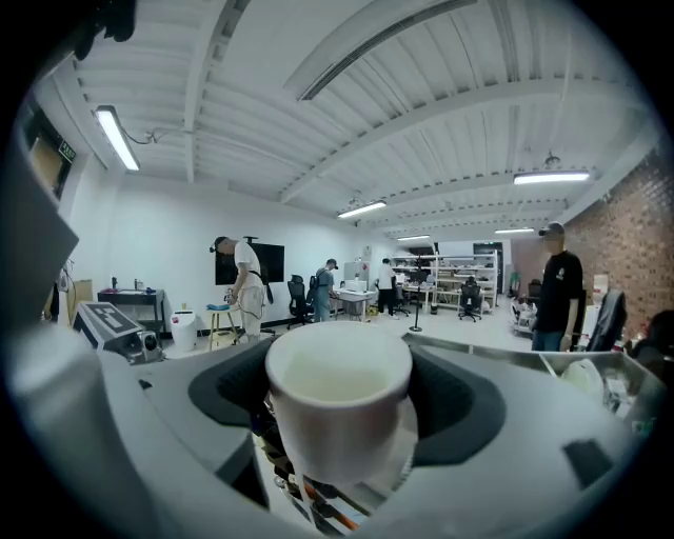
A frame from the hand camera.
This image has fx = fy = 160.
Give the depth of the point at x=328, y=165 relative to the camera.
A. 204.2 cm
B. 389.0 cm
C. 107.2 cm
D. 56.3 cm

A.

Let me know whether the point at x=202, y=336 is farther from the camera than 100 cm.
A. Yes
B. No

A.

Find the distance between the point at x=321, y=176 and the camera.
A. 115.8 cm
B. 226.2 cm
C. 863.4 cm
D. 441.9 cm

B.

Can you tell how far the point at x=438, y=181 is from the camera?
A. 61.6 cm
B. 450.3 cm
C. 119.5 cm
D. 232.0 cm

D.

